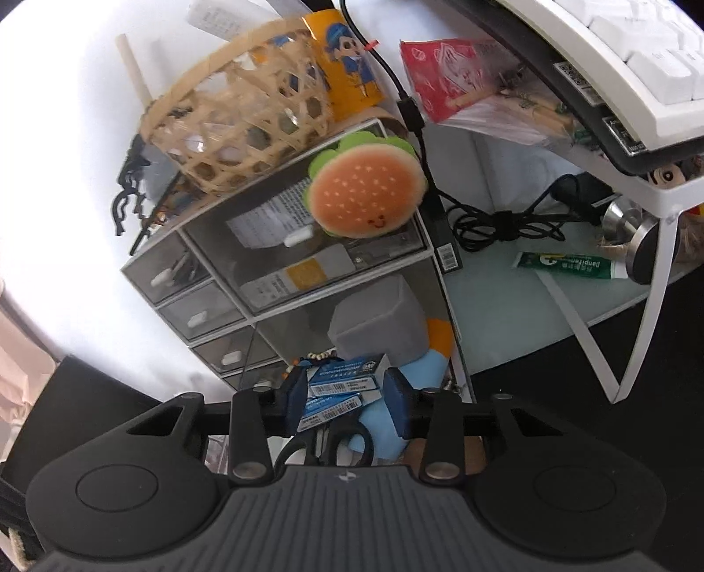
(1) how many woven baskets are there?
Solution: just one
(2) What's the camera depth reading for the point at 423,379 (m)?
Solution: Its depth is about 0.19 m.
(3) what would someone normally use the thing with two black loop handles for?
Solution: cutting things like paper
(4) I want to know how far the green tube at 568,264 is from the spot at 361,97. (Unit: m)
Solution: About 0.23 m apart.
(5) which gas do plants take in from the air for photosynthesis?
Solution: carbon dioxide
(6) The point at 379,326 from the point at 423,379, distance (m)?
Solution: Around 0.04 m.
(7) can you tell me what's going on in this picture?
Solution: a black gripper is pointed at a cluttered desk with a small drawer organizer, a woven basket on top, a plush with a smiley face, cables and part of a white keyboard.
